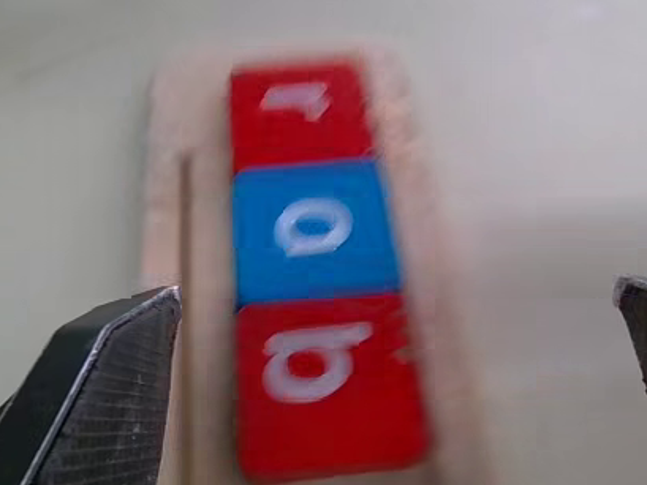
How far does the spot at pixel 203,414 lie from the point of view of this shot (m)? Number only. 0.110
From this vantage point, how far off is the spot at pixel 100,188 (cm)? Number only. 13.4
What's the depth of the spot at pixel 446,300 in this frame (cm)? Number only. 12.2
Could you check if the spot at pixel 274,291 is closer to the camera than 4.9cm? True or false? false
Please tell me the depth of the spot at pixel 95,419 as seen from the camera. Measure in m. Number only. 0.067
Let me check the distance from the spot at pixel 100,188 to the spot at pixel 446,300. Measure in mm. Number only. 76
